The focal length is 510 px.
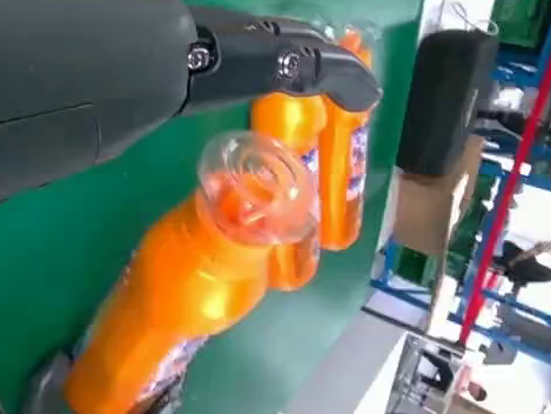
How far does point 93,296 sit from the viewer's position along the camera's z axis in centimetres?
37.5

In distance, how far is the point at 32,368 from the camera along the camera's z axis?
340 mm

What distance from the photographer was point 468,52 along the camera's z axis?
82.2 centimetres

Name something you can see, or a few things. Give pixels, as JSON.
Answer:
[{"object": "cap", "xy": [260, 178]}]

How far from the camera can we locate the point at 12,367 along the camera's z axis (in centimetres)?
32.5

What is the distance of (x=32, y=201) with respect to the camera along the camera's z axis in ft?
1.017
